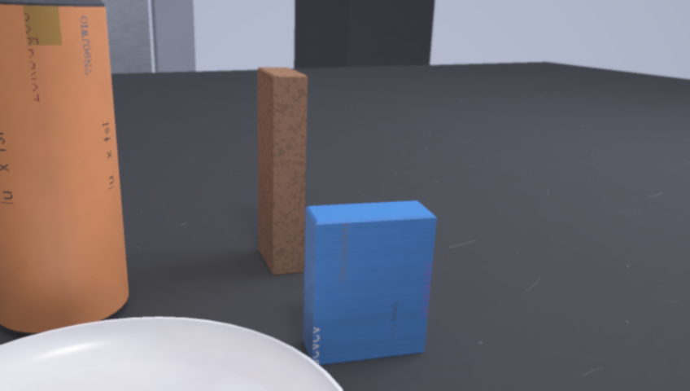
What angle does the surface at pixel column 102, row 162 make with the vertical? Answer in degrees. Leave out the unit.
0

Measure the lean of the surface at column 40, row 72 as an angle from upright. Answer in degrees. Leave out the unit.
0

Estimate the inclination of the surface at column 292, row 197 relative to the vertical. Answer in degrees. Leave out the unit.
0

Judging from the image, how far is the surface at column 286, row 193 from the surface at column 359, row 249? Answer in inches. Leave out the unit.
3.3

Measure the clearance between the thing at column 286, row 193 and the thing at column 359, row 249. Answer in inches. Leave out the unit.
2.5

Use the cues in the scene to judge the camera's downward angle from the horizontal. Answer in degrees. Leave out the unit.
18

